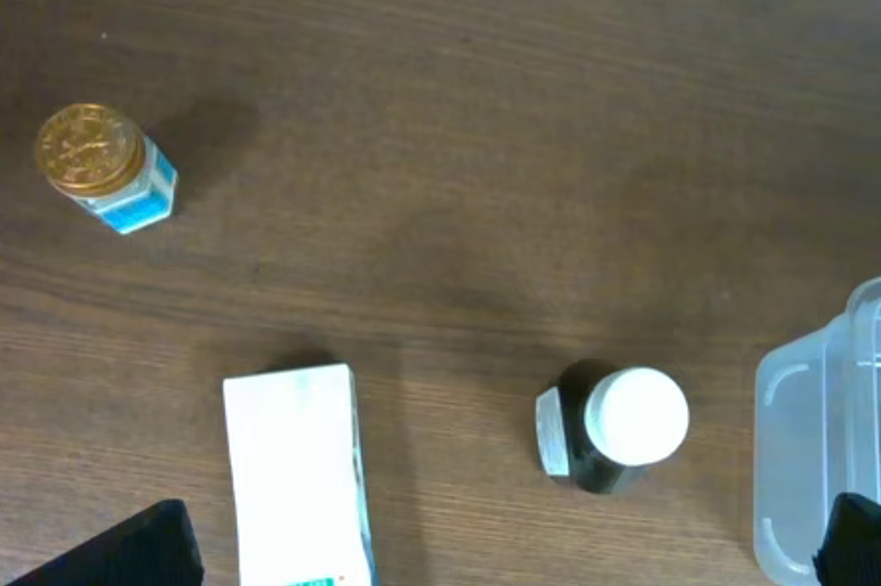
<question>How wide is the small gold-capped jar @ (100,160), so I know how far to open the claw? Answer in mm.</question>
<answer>38 mm</answer>
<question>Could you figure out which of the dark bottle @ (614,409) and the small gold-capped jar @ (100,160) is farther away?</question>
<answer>the small gold-capped jar</answer>
